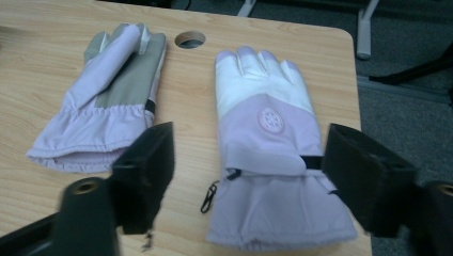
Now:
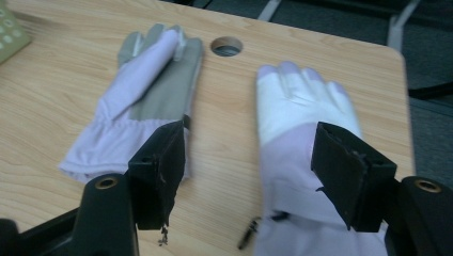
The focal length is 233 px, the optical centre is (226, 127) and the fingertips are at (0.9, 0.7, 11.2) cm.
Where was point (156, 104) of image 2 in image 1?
[122, 92]
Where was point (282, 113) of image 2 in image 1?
[236, 88]
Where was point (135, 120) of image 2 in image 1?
[101, 107]
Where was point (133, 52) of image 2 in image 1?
[99, 50]
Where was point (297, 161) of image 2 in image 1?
[250, 127]
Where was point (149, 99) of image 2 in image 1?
[114, 89]
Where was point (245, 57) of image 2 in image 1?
[207, 47]
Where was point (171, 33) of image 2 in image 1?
[132, 27]
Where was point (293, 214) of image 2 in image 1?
[244, 170]
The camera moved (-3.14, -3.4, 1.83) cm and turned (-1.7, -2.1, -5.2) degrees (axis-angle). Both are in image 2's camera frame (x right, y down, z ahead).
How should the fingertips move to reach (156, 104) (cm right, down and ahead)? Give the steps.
Match in image 1: (122, 92)
Lens distortion: small
Corrected for the turn = (122, 92) rotated by (1.7, 2.1, 5.2) degrees = (135, 77)
Shift in y = 77 - 104 = -27 px
Pixels from centre = 77 - 127 = -50 px
Depth = (focal length * move down - pixels from centre * move ahead) / shift = (233 * (-3.4) - (-50) * 1.83) / (-27) = (-792.2 - (-91.5)) / (-27) = -700.7 / (-27) = 26.0 cm
Right of the camera = (x - centre x) * depth / focal length = (156 - 226) * 26.0 / 233 = -7.8 cm
Down from the camera = (y - centre y) * depth / focal length = (104 - 127) * 26.0 / 233 = -2.6 cm
From the fingertips = (right, down, depth) - fingertips = (-7.8, -2.6, 26.0) - (0.9, 0.7, 11.2) = (-8.7, -3.3, 14.8) cm
Between the fingers? no
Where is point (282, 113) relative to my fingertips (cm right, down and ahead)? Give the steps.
Match in image 1: (236, 88)
Lens distortion: small
Corrected for the turn = (236, 88) rotated by (1.7, 2.1, 5.2) degrees = (248, 82)
Shift in x = 248 - 282 = -34 px
Pixels from centre = 248 - 226 = 22 px
Depth = (focal length * move right - pixels from centre * move ahead) / shift = (233 * (-3.14) - 22 * 1.83) / (-34) = (-731.62 - 40.26) / (-34) = -771.88 / (-34) = 22.7 cm
Right of the camera = (x - centre x) * depth / focal length = (282 - 226) * 22.7 / 233 = 5.5 cm
Down from the camera = (y - centre y) * depth / focal length = (113 - 127) * 22.7 / 233 = -1.4 cm
From the fingertips = (right, down, depth) - fingertips = (5.5, -1.4, 22.7) - (0.9, 0.7, 11.2) = (4.6, -2.1, 11.5) cm
Between the fingers? no
